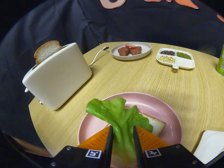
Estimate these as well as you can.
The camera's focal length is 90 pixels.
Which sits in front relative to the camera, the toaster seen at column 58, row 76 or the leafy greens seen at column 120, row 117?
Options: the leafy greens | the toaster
the leafy greens
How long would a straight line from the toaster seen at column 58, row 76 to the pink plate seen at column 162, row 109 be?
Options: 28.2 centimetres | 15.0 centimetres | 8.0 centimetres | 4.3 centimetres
28.2 centimetres
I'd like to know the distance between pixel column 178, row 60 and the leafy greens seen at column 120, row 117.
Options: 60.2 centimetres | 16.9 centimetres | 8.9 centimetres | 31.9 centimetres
31.9 centimetres
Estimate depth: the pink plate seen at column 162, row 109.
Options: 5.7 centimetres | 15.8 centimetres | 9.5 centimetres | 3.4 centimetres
15.8 centimetres
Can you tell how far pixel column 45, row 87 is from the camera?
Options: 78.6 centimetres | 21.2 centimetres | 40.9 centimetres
21.2 centimetres
